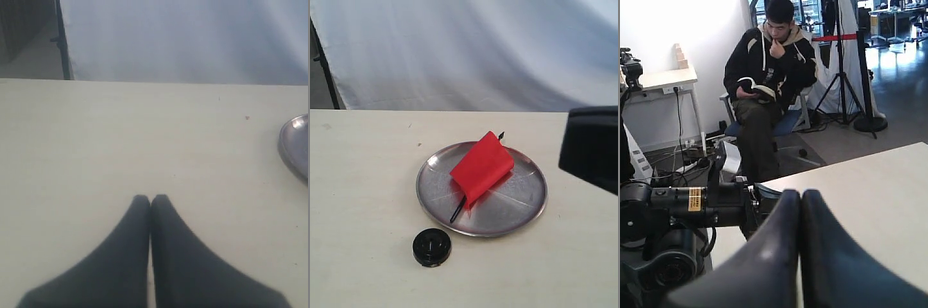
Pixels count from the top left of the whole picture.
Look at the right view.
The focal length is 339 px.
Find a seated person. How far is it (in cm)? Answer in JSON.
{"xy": [768, 80], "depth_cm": 227.3}
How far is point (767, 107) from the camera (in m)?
2.165
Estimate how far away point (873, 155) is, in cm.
109.7
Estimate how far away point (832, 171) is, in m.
1.021
